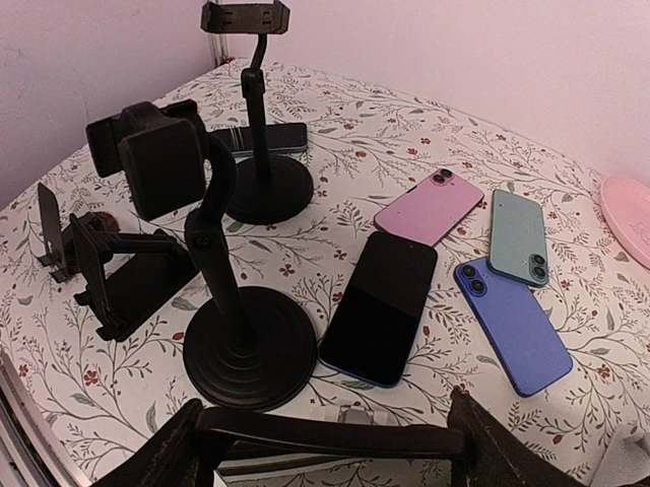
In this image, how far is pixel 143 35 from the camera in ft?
1.821

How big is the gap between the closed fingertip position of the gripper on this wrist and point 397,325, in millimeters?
196

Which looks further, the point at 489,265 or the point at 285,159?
the point at 285,159

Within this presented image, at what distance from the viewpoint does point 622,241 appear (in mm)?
345

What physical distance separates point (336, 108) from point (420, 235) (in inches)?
11.85

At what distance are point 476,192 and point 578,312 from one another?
190mm

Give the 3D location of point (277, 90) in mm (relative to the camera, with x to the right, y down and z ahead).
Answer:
(-88, -276, 590)

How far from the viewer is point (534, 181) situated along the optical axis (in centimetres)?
43.3

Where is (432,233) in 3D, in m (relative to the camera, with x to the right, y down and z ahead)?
(0.112, -0.008, 0.354)

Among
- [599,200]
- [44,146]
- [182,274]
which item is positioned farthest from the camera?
[44,146]

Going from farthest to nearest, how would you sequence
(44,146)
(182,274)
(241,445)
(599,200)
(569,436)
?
(44,146) > (599,200) > (182,274) > (569,436) > (241,445)

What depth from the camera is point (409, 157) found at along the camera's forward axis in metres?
0.455

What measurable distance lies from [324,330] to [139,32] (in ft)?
2.218

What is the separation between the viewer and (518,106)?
48.7 cm

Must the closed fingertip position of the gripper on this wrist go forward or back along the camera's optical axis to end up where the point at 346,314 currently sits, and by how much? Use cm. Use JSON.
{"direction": "forward", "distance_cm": 19.5}

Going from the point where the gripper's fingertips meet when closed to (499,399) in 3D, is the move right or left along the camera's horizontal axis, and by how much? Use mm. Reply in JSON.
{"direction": "right", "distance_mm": 142}

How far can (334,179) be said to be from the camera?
0.420m

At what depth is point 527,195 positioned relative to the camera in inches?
16.17

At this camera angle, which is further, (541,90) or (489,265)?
(541,90)

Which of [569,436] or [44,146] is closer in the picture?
[569,436]

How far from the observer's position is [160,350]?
26.9 cm

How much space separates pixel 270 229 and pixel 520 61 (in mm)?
462

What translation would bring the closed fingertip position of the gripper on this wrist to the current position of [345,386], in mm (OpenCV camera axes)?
(14, 61, 162)

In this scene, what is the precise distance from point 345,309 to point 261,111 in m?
0.205

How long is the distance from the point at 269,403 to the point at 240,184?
0.248 metres

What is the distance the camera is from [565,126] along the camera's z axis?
457 mm

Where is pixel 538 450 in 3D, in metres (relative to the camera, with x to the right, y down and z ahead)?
(0.173, 0.171, 0.209)
